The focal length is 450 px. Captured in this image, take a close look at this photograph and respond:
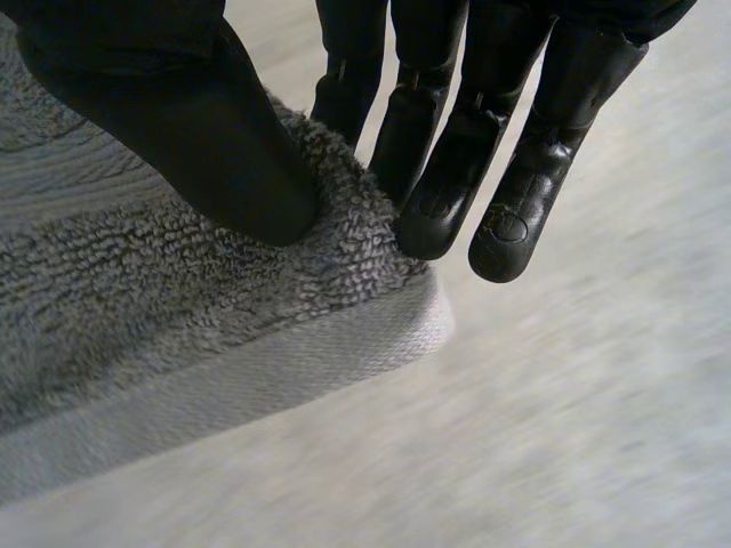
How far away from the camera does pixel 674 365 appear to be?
67.9cm

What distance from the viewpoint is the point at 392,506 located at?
567mm

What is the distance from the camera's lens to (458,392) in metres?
0.60

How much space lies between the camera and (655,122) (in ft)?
2.31

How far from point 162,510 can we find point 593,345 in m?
0.60

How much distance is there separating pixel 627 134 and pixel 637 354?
33.6cm

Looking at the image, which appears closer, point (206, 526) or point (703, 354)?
point (206, 526)

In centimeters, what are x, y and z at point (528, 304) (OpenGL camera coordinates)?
(23.3, -4.8, -62.8)

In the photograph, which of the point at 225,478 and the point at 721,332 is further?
the point at 721,332

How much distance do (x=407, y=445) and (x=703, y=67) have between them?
762mm

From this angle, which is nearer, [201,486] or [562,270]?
[201,486]

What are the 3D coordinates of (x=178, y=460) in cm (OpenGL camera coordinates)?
(-21.2, -22.1, -51.8)

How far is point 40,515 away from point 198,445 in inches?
6.95

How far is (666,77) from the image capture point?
2.337 ft

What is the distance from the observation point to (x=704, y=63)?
72.8 cm

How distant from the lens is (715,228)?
0.72 m

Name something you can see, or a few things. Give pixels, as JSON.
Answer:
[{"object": "towel", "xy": [173, 297]}]

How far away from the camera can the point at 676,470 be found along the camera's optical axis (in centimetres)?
66.7
